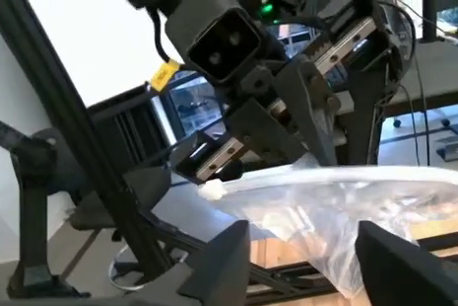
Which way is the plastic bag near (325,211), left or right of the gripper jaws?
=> Right.
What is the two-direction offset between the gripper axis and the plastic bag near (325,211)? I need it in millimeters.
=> Right: 18 millimeters, down: 27 millimeters.
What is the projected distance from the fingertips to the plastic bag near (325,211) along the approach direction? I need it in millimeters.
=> 69 millimeters.
